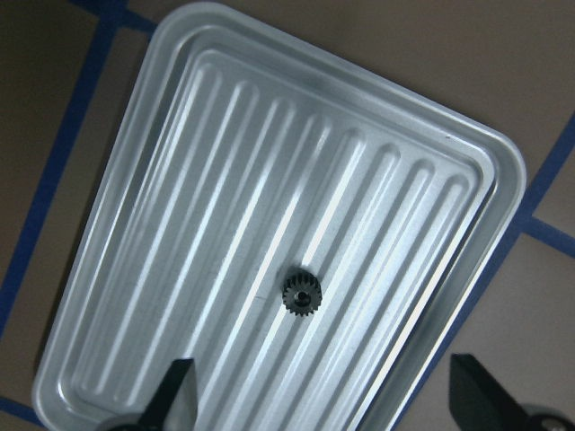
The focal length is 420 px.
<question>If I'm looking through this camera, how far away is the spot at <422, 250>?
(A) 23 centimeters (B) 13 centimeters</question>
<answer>A</answer>
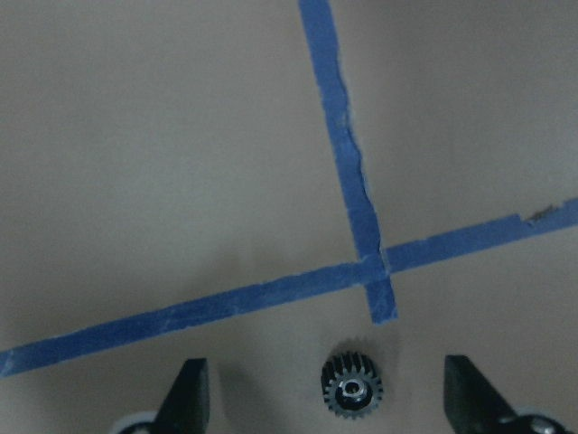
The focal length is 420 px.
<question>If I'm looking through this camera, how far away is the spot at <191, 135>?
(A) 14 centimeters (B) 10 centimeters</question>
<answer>A</answer>
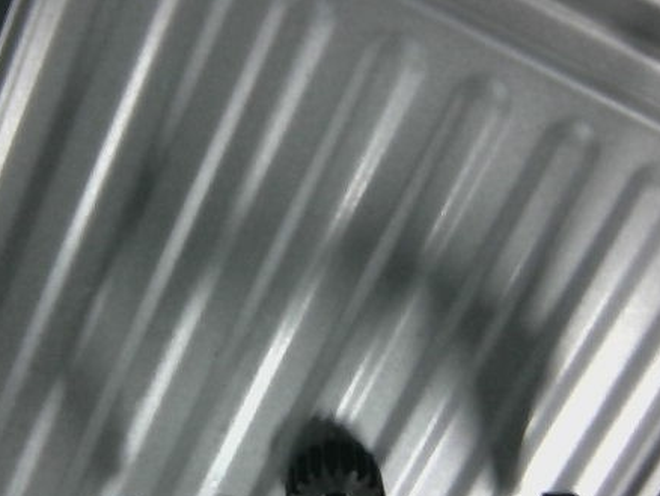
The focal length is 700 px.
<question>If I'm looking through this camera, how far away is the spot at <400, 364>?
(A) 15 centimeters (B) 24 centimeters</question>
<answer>A</answer>
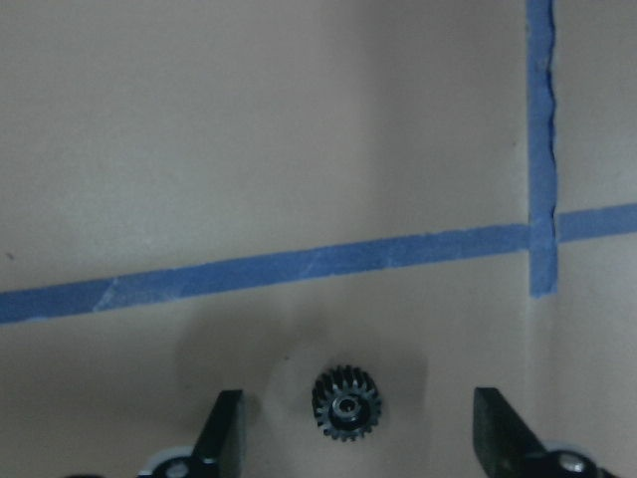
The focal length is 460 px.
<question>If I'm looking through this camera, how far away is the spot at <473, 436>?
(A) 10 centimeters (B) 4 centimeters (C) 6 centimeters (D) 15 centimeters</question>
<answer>D</answer>
